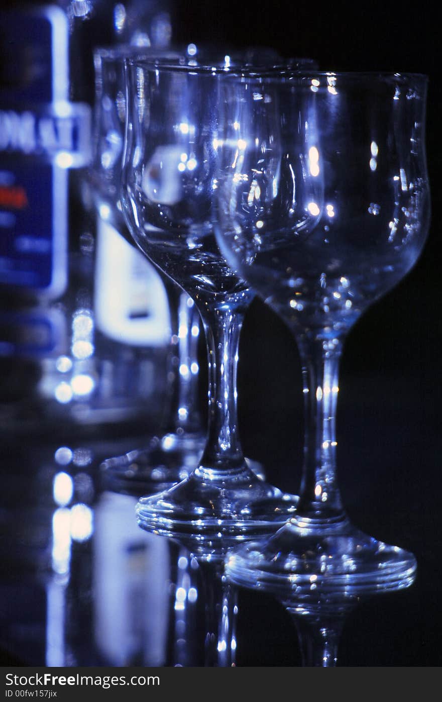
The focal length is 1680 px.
How big is the glass stem at (319, 429) along its longest side? Answer in cm.
Answer: 5.3 centimetres
Which is physically bigger? the wine glass at (321, 274) or the glass foot base at (321, 563)
Answer: the wine glass
Depth estimate for the wine glass at (321, 274), please. Answer in cm.
Answer: 47.3 centimetres
Looking at this photo, what's the depth of the glass stem at (319, 429)? Answer in cm.
Answer: 49.8 centimetres
